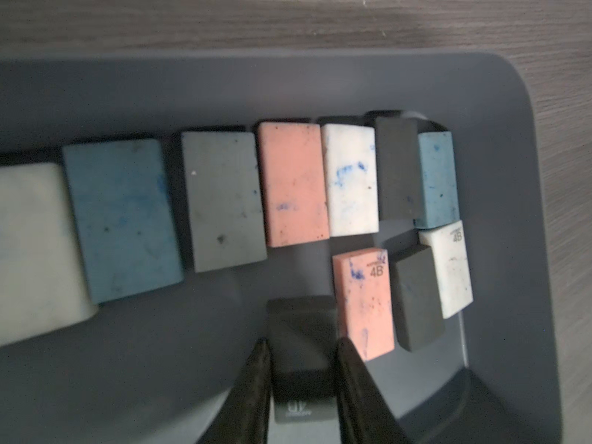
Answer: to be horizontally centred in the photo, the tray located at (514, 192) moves left.
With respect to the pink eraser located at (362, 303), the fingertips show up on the left side of the frame.
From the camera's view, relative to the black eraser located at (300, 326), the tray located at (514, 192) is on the right.
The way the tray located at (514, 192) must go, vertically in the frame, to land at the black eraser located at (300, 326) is down.
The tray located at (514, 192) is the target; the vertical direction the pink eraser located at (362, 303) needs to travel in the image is up.
